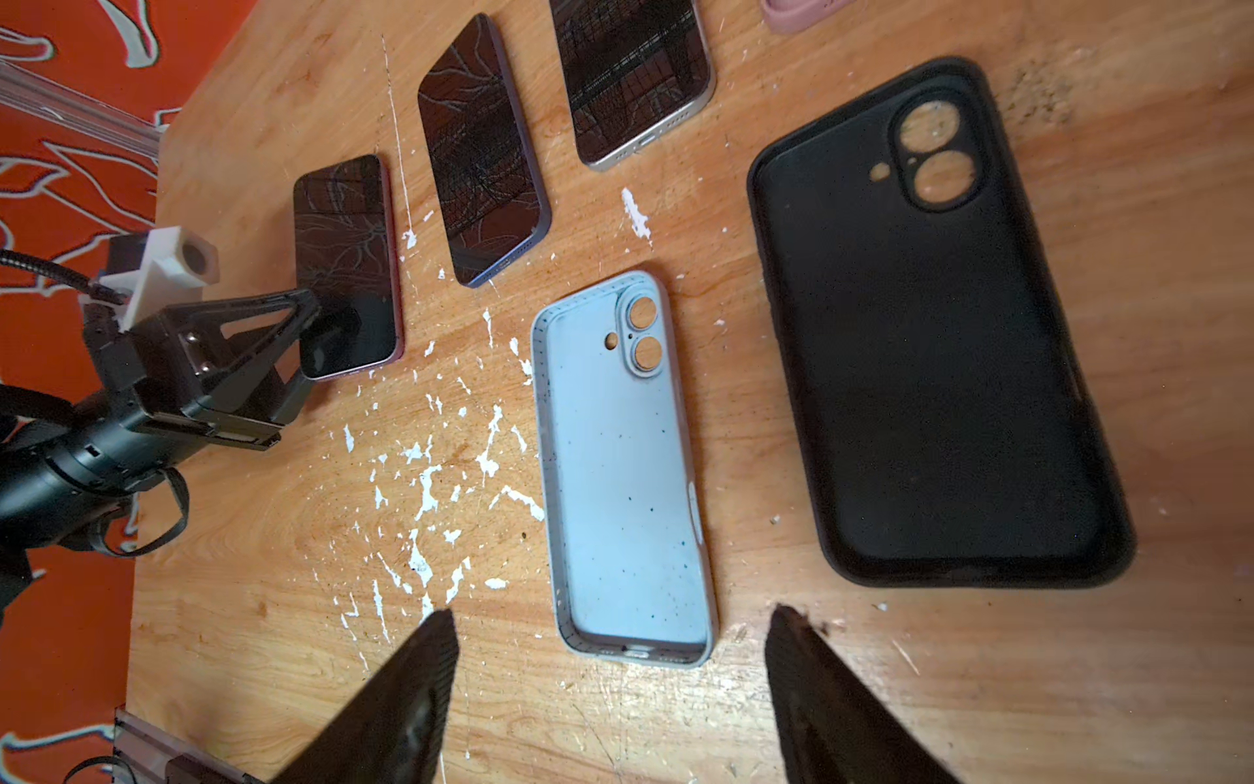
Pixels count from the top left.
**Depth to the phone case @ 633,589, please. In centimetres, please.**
18.9 centimetres

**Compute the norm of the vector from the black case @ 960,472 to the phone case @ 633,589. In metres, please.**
0.126 metres

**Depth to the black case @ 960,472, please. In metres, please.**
0.132 metres

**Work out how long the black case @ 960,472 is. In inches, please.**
6.0 inches

